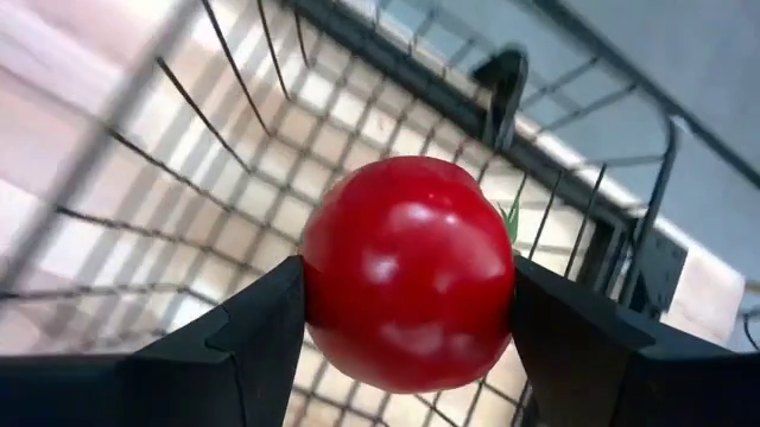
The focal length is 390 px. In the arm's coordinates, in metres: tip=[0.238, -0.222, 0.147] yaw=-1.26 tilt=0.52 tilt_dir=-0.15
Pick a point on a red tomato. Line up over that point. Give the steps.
Red tomato: at (407, 273)
Spot straight below the gripper: (414, 277)
Offset right in the picture ≈ -0.008 m
Offset up in the picture ≈ 0.001 m
Picture right, in the arm's axes = (cos(yaw), sin(yaw)) = (cos(-1.26), sin(-1.26)) = (0.306, -0.952)
Picture up, in the arm's axes = (-sin(yaw), cos(yaw)) = (0.952, 0.306)
Move = offset right × picture right + offset up × picture up = -0.008 × (0.306, -0.952) + 0.001 × (0.952, 0.306) = (-0.001, 0.008) m
Goal = tip + move = (0.238, -0.222) + (-0.001, 0.008) = (0.237, -0.214) m
Length of the move = √((-0.001)² + 0.008²) = 0.008 m
Lined up already (within 0.02 m)? 0.008 < 0.02, so yes
